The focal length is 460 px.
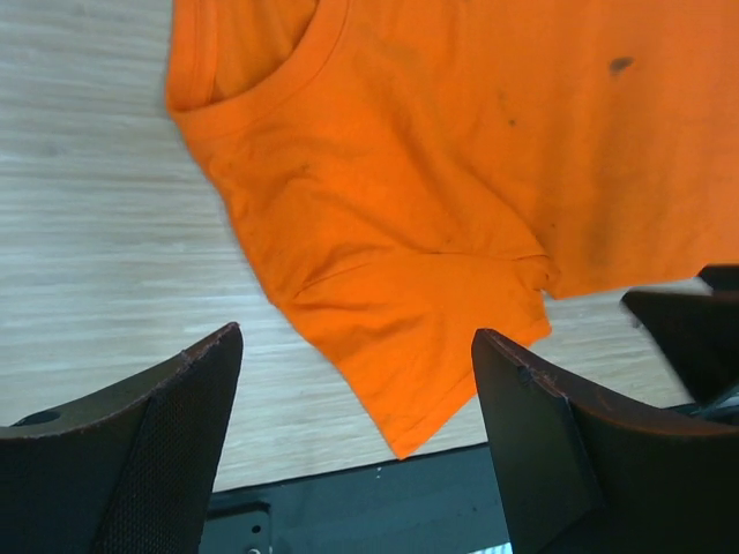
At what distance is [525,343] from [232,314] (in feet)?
0.76

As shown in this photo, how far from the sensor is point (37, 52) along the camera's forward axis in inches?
8.75

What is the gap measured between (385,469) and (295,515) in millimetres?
75

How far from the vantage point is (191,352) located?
0.379 ft

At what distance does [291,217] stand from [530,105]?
192mm

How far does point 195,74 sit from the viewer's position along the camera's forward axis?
0.24 metres

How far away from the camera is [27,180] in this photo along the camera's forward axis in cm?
23.2

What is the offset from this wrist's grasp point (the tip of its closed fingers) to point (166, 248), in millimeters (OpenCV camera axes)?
(-115, -36, 113)

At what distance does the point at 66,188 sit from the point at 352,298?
0.18 metres

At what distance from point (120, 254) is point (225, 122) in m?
0.10

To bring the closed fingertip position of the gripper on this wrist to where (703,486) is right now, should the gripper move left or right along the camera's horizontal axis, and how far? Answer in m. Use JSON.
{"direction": "right", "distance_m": 0.043}

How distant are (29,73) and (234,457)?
0.25 meters

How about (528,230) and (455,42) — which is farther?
(528,230)

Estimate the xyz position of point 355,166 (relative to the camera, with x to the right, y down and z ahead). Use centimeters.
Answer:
(-1.0, -7.2, 28.9)

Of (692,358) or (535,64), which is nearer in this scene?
(692,358)

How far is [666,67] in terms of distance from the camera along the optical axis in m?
0.36

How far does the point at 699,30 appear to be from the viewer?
1.201 feet

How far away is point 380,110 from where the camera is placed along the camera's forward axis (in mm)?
287

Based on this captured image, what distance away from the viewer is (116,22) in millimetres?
231

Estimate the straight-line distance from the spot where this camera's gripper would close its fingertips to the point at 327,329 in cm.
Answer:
15.9

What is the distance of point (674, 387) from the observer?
1.506ft

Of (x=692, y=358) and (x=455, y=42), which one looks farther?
(x=455, y=42)

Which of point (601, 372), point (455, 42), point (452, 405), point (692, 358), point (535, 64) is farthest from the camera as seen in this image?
point (601, 372)

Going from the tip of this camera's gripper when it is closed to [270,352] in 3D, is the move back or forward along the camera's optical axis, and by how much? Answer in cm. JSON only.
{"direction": "forward", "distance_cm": 15.0}

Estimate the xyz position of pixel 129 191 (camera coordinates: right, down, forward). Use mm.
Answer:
(-134, -49, 250)

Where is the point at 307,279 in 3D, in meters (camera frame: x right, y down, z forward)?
(-0.040, 0.000, 0.292)

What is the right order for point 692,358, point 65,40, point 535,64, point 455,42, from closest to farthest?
1. point 65,40
2. point 692,358
3. point 455,42
4. point 535,64
